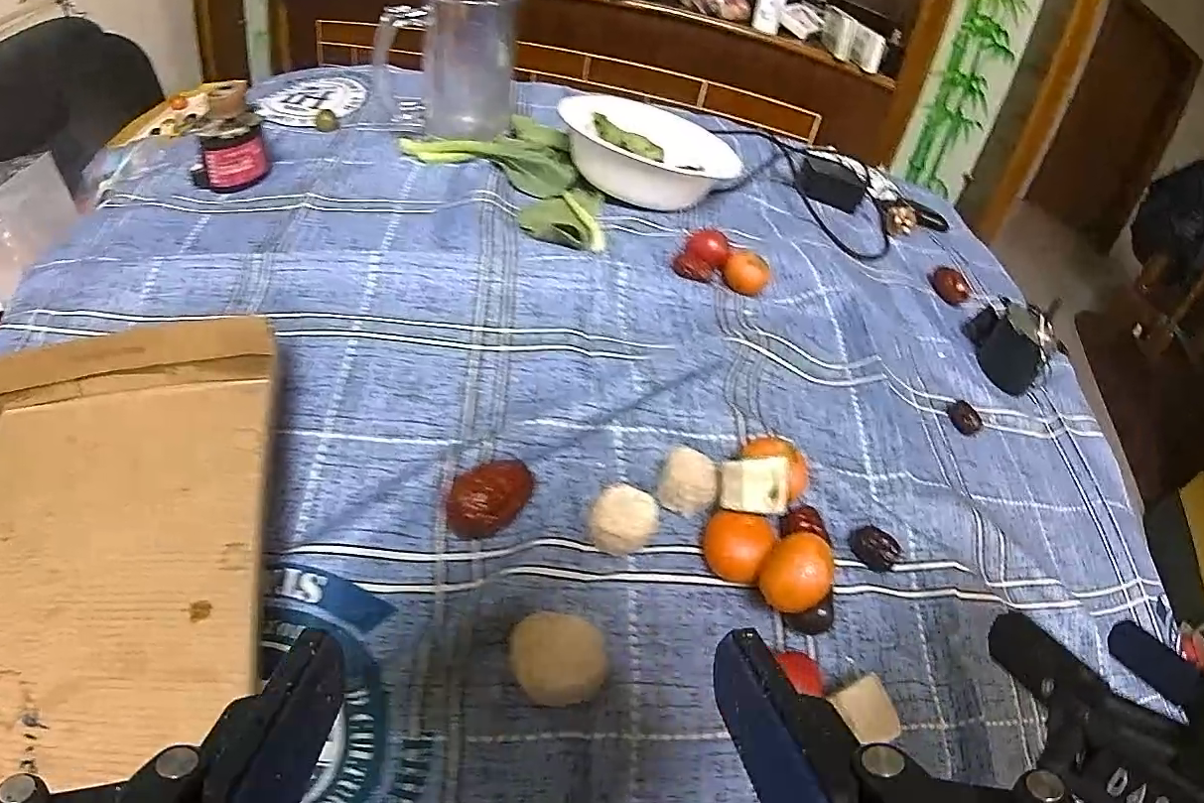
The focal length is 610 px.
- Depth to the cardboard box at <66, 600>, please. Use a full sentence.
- Looking through the camera, the cardboard box at <66, 600> is about 211 mm away.
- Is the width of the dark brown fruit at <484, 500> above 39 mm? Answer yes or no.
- No.
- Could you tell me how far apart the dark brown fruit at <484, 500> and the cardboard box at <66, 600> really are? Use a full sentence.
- Measured point to point, the dark brown fruit at <484, 500> and the cardboard box at <66, 600> are 199 mm apart.
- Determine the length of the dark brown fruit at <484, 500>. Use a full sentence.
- In real life, the dark brown fruit at <484, 500> is about 43 mm long.
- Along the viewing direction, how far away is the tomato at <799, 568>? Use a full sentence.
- The camera sees the tomato at <799, 568> at a depth of 225 mm.
